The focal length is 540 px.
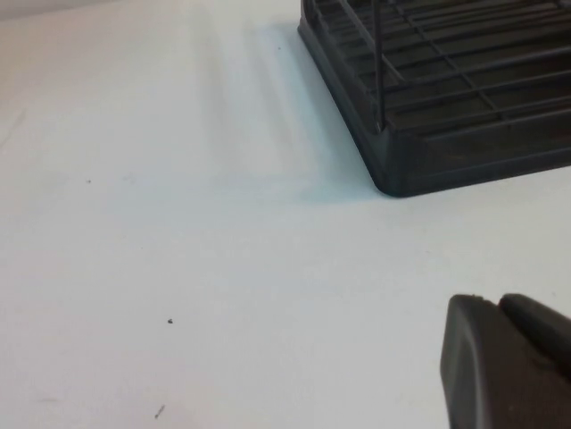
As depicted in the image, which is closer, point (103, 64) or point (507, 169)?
point (507, 169)

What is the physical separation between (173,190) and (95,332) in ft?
0.421

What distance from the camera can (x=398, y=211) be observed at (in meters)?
0.345

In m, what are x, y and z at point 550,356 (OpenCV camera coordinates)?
(0.042, 0.021, 0.085)

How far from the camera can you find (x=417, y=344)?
26.7cm

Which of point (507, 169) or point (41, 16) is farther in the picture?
point (41, 16)

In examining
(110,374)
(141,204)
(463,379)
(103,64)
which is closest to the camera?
(463,379)

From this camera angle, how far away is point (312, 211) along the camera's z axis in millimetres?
360

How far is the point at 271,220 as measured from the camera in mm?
359

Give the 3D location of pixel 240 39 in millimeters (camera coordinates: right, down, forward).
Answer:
(-43, -200, 597)

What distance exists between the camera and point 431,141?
0.333 m

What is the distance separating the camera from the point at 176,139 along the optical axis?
456 millimetres

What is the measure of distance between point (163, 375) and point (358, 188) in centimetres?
17.7

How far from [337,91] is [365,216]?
5.46 inches

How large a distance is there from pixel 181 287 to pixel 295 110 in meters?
0.206

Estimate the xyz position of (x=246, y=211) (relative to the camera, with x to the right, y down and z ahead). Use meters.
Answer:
(-0.023, -0.007, 0.371)

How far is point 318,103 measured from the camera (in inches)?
18.37

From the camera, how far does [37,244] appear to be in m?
0.380

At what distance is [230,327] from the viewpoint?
29.7 cm

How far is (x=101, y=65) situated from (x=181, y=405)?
1.486 feet

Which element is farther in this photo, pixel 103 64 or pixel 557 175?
pixel 103 64

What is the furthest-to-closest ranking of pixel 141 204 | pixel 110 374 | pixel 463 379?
pixel 141 204
pixel 110 374
pixel 463 379

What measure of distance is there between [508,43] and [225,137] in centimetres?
24.4
